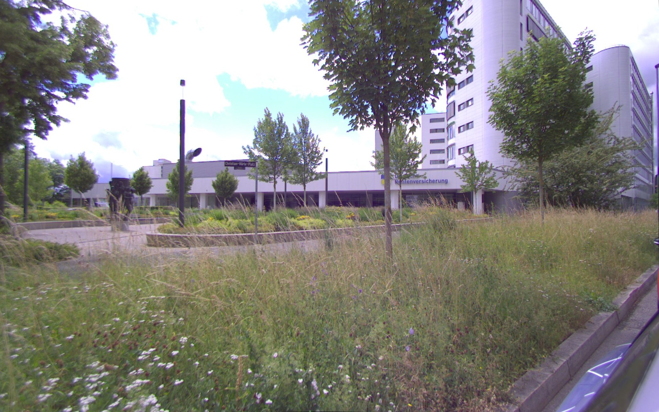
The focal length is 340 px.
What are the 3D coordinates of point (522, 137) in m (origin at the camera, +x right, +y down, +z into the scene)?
(6.56, -2.07, 11.34)

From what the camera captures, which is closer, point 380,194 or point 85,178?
point 85,178

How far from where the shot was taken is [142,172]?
120 feet

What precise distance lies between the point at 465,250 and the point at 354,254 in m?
2.36

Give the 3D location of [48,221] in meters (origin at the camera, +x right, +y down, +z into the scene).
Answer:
(-18.85, 1.31, 23.20)

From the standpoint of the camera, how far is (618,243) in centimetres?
790

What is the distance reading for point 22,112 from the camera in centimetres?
1103

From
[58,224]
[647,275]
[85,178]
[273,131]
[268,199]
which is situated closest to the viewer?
[647,275]

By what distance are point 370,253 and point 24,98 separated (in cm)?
1163

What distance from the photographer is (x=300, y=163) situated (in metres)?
23.6

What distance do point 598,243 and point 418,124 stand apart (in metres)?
5.42

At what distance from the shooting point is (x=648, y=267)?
7319 millimetres

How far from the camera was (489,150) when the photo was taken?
4591cm

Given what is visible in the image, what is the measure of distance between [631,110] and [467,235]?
80741 millimetres

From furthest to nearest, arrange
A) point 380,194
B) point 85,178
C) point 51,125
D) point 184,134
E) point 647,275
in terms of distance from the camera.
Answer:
1. point 380,194
2. point 85,178
3. point 184,134
4. point 51,125
5. point 647,275

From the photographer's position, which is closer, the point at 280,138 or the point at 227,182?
the point at 280,138

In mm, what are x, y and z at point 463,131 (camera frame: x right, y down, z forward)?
(20937, -10232, 51446)

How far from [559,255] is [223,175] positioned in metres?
39.4

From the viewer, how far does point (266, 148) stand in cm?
1955

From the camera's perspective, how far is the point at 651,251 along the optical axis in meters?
8.07

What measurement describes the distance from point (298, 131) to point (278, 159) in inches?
144

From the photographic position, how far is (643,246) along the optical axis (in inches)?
325

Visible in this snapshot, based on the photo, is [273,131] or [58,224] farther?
[58,224]
